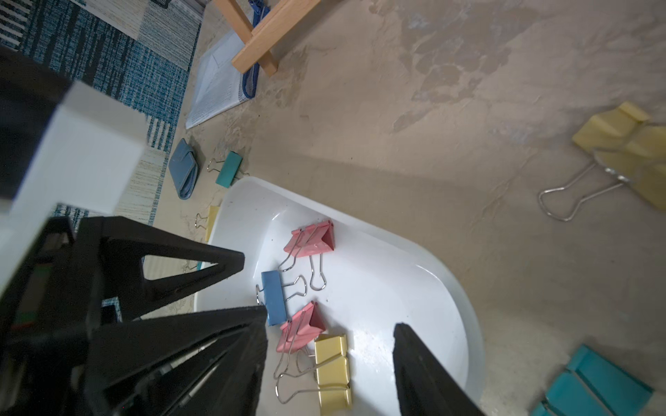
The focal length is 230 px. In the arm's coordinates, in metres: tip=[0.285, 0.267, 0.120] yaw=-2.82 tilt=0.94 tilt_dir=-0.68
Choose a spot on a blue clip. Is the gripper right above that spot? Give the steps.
Blue clip: pixel (274, 296)
Going straight down, the gripper lands at: (414, 311)
Gap right in the picture ~ -0.142 m
Gap up in the picture ~ 0.004 m
Picture right, in the arm's axes = (cos(yaw), sin(yaw)) = (cos(-2.82), sin(-2.82)) = (-0.949, -0.316)
Picture up, in the arm's axes = (-sin(yaw), cos(yaw)) = (0.316, -0.949)
Move = gap right * picture right + gap up * picture up = -0.142 * (-0.949, -0.316) + 0.004 * (0.316, -0.949) = (0.136, 0.041) m
New position = tip + move = (0.285, 0.267) + (0.136, 0.041) = (0.421, 0.308) m
Distance to move = sqrt(0.136**2 + 0.041**2) = 0.142 m
Lined up (within 0.02 m)? 0.142 >= 0.02, so no
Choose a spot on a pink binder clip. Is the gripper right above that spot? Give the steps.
Pink binder clip: pixel (310, 327)
Going straight down, the gripper lands at: (414, 311)
Gap right in the picture ~ -0.090 m
Gap up in the picture ~ -0.017 m
Picture right, in the arm's axes = (cos(yaw), sin(yaw)) = (cos(-2.82), sin(-2.82)) = (-0.949, -0.316)
Picture up, in the arm's axes = (-sin(yaw), cos(yaw)) = (0.316, -0.949)
Move = gap right * picture right + gap up * picture up = -0.090 * (-0.949, -0.316) + (-0.017) * (0.316, -0.949) = (0.080, 0.045) m
New position = tip + move = (0.285, 0.267) + (0.080, 0.045) = (0.365, 0.312) m
Distance to move = sqrt(0.080**2 + 0.045**2) = 0.092 m
Lined up (within 0.02 m)? 0.092 >= 0.02, so no
